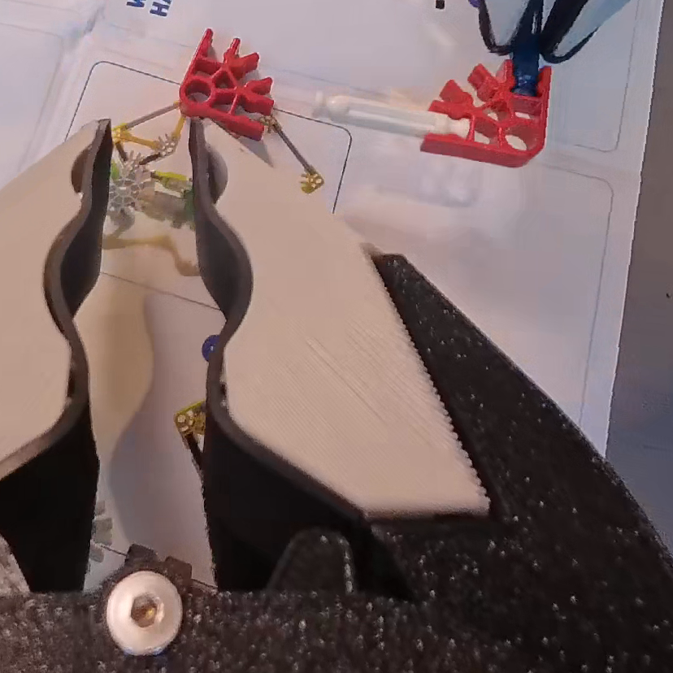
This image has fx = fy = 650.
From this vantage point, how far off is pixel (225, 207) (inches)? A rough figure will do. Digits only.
4

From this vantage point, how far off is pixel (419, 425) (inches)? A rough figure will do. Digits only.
3

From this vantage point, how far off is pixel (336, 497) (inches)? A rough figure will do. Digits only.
3

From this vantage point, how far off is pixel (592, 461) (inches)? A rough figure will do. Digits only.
3

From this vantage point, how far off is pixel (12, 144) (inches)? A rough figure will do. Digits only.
6

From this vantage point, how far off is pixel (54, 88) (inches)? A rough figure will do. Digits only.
6

